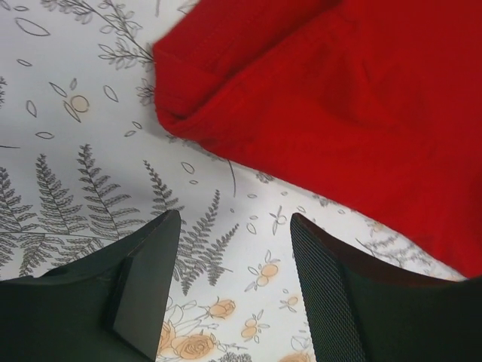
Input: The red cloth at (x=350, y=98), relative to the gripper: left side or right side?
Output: Right
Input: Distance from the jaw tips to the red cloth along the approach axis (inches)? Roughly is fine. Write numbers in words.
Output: Two inches
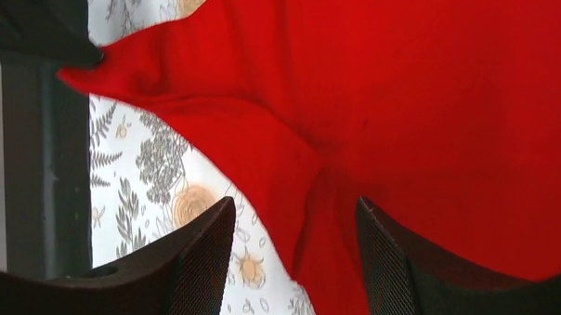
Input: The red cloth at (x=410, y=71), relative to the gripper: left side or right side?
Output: Right
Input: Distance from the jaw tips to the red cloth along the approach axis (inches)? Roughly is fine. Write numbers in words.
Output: Three inches
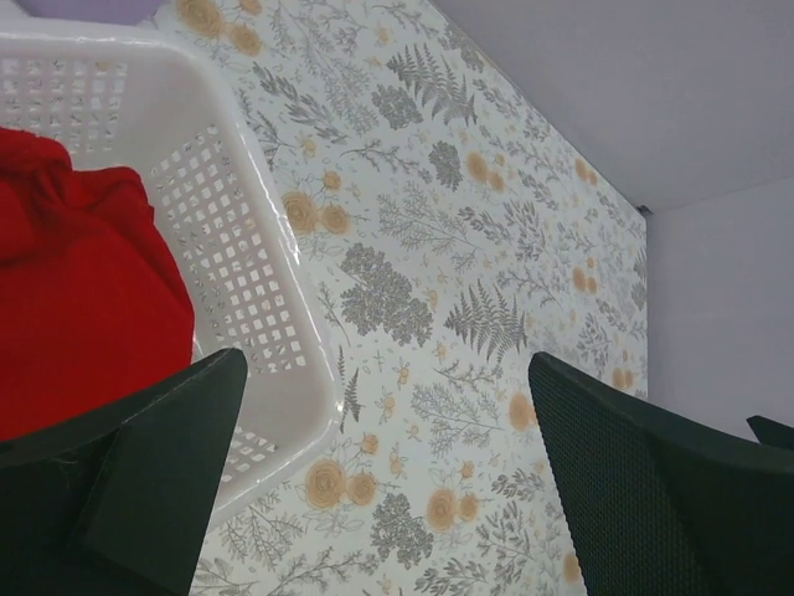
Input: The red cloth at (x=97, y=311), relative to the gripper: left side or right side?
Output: Left
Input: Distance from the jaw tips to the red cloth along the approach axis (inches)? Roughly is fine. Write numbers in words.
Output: Four inches
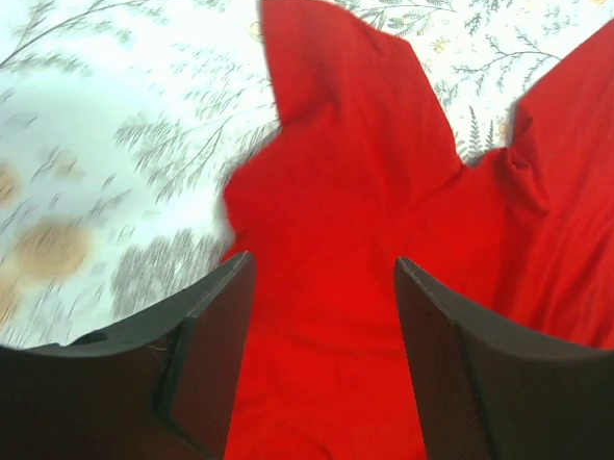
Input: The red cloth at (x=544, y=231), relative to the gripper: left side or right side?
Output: Right
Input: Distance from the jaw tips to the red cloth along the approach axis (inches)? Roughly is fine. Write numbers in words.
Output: Six inches
